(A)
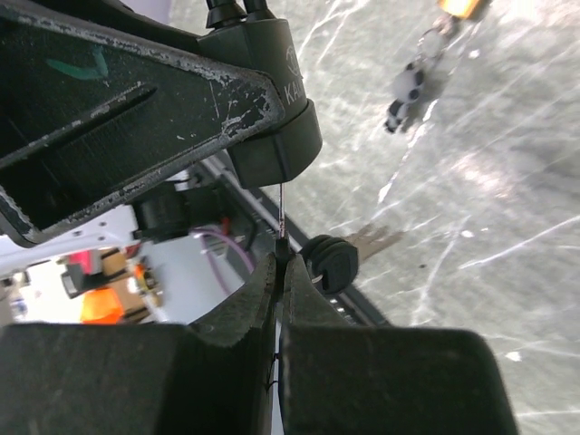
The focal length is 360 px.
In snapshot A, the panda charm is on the right.
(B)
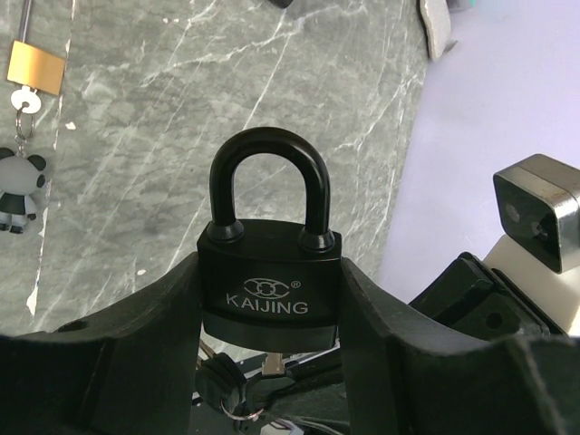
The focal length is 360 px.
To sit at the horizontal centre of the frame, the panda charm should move right.
